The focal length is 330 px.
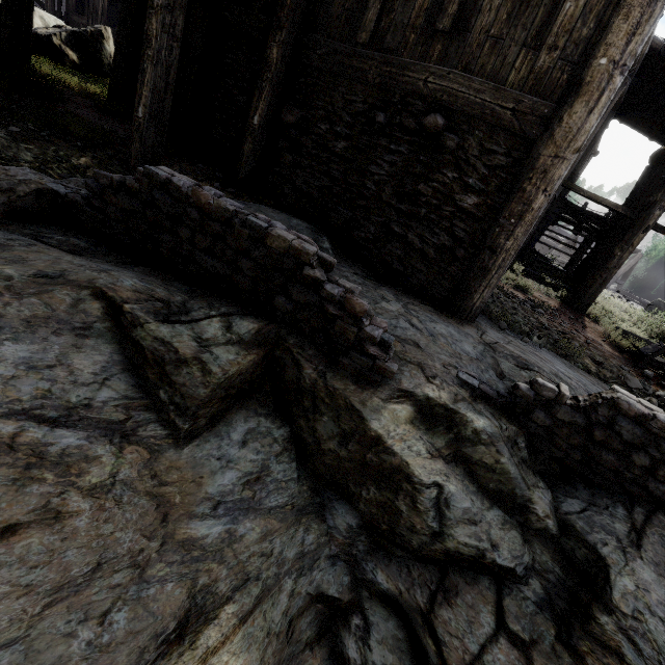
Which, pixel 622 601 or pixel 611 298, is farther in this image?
pixel 611 298

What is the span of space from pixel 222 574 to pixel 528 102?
6.02 meters

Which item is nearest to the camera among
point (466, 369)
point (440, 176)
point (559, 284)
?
point (466, 369)

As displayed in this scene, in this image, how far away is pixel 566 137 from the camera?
4.10m

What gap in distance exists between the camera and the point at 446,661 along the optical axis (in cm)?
270

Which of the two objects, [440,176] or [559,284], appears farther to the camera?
[559,284]

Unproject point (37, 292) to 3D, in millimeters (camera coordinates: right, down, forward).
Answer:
(-2075, -282, 2342)

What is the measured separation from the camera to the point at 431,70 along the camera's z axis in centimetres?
479

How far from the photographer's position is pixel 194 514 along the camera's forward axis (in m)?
2.34

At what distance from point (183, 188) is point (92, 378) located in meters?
1.77

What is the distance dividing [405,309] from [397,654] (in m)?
3.68

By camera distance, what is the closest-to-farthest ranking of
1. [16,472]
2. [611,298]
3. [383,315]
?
[16,472] → [383,315] → [611,298]

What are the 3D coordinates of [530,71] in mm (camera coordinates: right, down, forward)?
(2532, -3343, 4254)

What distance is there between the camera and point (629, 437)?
305 cm

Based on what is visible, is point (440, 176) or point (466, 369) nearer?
point (466, 369)

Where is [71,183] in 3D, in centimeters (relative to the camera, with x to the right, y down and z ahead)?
(-314, -179, 399)

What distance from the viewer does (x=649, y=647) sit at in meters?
2.52

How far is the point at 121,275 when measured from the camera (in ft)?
9.18

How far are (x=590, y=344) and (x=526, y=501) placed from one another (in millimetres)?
4825

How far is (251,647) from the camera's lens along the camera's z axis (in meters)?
2.21

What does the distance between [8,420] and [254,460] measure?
1.62 m

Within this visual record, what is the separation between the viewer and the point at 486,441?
3146mm

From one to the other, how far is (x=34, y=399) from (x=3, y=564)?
2.81ft
